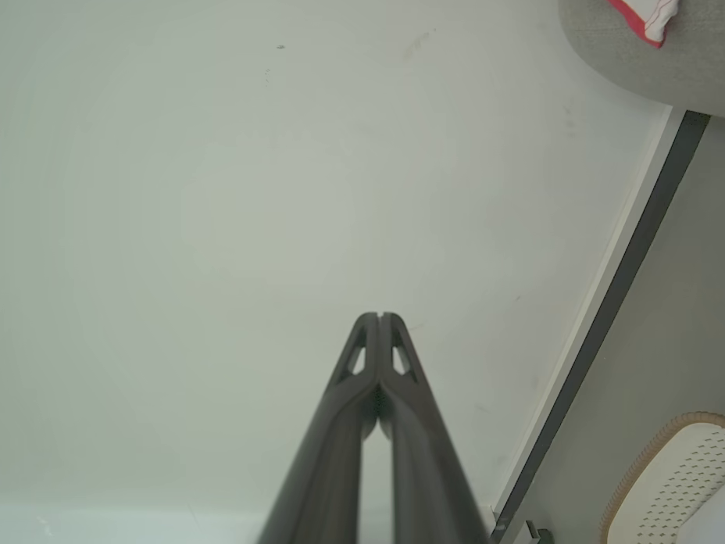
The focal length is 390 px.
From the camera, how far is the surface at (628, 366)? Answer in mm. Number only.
634
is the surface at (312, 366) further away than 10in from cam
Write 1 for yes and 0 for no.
1
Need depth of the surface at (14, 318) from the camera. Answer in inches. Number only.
25.8
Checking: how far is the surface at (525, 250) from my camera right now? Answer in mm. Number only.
617
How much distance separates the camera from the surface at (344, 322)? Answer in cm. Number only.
67.6
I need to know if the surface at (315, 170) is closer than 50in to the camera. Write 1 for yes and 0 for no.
1
